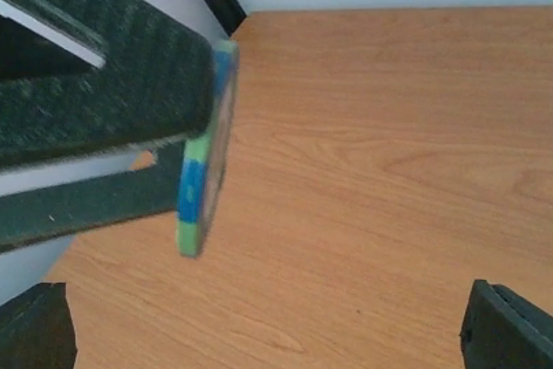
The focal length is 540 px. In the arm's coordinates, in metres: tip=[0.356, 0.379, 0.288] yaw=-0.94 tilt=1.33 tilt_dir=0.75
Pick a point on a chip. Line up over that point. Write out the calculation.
Chip: pixel (201, 161)
Where the gripper would land: (268, 315)
Error right in the picture: about 0.006 m, ignoring height (the point only appears left of the landing spot because of the viewpoint)
Error up in the picture: about 0.006 m
Picture right, in the arm's axes = (cos(yaw), sin(yaw)) = (cos(-0.94), sin(-0.94)) = (0.590, -0.808)
Picture up, in the arm's axes = (-sin(yaw), cos(yaw)) = (0.808, 0.590)
Move = error right * picture right + error up * picture up = 0.006 * (0.590, -0.808) + 0.006 * (0.808, 0.590) = (0.008, -0.001) m
Goal = tip + move = (0.356, 0.379) + (0.008, -0.001) = (0.364, 0.378) m
Distance to move = sqrt(0.008^2 + (-0.001)^2) = 0.008 m
Lined up already (within 0.02 m)? 0.008 < 0.02, so yes
